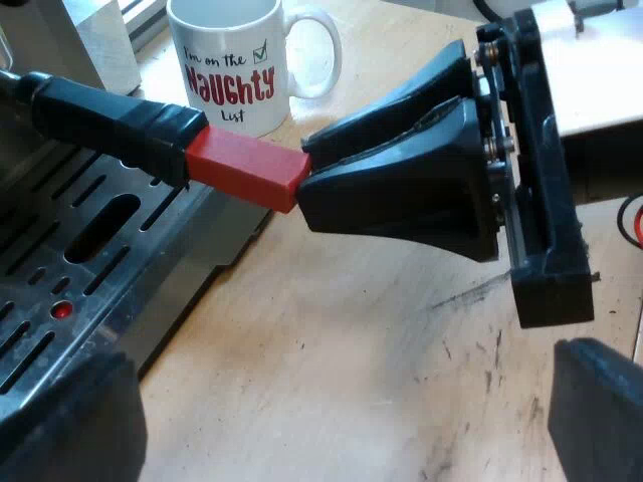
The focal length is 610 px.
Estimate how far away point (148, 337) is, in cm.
32.5
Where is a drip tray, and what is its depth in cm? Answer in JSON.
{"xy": [108, 250], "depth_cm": 33.5}
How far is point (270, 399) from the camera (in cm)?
33.9
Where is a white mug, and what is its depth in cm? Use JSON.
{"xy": [228, 42], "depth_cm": 41.7}
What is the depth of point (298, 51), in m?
0.563
